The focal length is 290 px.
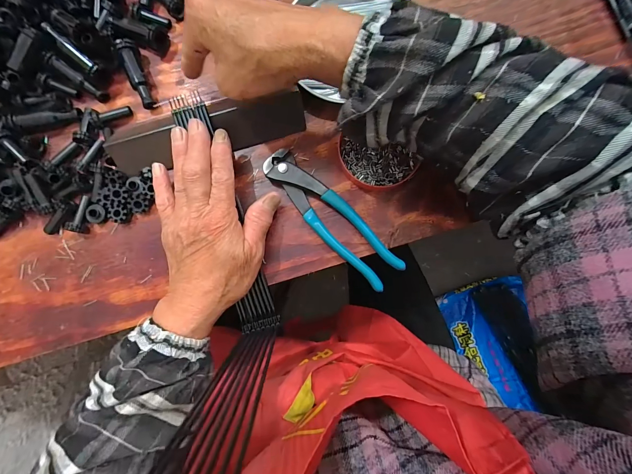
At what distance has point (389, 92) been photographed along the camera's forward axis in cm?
17.3

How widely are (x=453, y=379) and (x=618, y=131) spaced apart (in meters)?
0.354

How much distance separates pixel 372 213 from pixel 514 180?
12.9cm

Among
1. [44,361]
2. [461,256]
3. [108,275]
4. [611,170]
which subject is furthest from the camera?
[461,256]

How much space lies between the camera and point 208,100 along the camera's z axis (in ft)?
0.892

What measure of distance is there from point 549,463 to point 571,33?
15.39 inches

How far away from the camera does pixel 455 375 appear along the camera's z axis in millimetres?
407

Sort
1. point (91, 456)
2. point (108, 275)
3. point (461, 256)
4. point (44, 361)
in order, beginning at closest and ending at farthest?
point (91, 456) → point (108, 275) → point (44, 361) → point (461, 256)

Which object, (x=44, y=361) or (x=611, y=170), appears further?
(x=44, y=361)

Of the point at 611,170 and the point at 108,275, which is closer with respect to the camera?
the point at 611,170

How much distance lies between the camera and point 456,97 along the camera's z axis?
0.563ft

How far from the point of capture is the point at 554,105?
15.9 centimetres

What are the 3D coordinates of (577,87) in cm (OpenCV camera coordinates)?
(13.9, -7.9, 15.5)

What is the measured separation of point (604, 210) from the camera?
154 millimetres

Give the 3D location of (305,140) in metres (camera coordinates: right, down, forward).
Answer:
(-0.011, -0.098, 0.298)

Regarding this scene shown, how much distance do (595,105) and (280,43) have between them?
183 millimetres

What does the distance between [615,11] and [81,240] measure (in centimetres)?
58.7

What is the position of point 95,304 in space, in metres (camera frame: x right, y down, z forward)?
(-0.220, 0.067, 0.290)

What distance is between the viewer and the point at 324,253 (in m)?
0.287

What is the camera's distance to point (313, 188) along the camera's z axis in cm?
27.9

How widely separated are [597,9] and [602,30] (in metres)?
0.023

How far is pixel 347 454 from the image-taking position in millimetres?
204

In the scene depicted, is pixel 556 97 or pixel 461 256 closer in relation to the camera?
pixel 556 97
